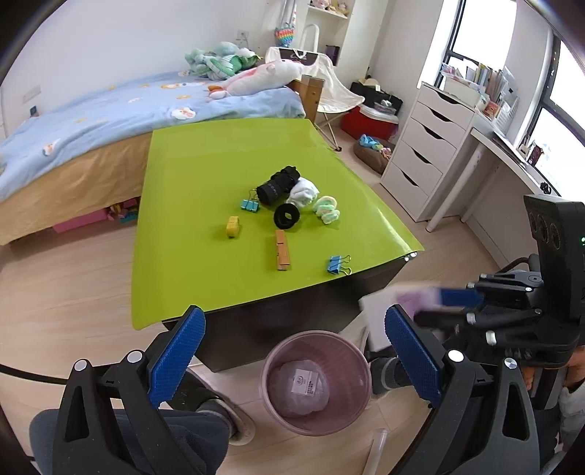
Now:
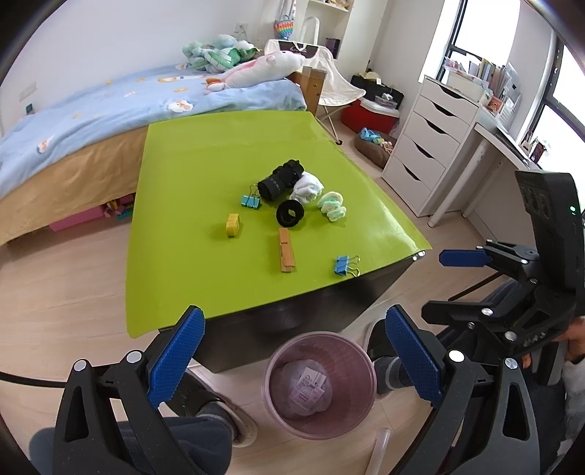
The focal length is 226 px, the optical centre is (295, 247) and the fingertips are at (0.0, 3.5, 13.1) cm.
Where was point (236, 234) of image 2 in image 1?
[236, 235]
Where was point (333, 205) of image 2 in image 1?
[327, 208]
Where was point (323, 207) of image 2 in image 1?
[318, 210]
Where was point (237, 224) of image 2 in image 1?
[237, 226]
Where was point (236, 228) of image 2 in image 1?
[236, 229]
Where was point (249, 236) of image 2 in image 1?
[248, 237]
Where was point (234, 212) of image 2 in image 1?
[234, 214]
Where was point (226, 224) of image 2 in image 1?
[227, 226]
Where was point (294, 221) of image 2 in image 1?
[290, 223]
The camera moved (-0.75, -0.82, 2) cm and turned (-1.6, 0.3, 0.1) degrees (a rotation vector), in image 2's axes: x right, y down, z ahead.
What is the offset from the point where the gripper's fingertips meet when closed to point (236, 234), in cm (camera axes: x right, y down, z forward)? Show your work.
In image 1: (236, 235)
Lens distortion: small
With the camera's turn undone = (236, 235) rotated by (1.6, -0.3, -0.1) degrees = (235, 229)
Parallax in y = 229 - 234 = -5 px, too small to triangulate
Depth: about 28.7 cm
Right of the camera: about -7.7 cm
Down from the camera: about -1.7 cm
From the fingertips = (right, down, depth) - fingertips = (-7.7, -1.7, 28.7) - (0.0, 3.5, 13.1) = (-7.7, -5.2, 15.6) cm
Is that point where the fingertips would close? no
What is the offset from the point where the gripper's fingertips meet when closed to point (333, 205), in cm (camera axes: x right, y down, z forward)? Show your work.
In image 1: (327, 208)
Lens distortion: small
With the camera's turn undone = (327, 208) rotated by (1.6, -0.3, -0.1) degrees = (326, 201)
Parallax in x = 326 - 333 = -7 px, too small to triangulate
Depth: about 32.0 cm
Right of the camera: about 5.5 cm
Down from the camera: about -6.1 cm
From the fingertips = (right, down, depth) - fingertips = (5.5, -6.1, 32.0) - (0.0, 3.5, 13.1) = (5.5, -9.6, 18.9) cm
Is that point where the fingertips would close? no
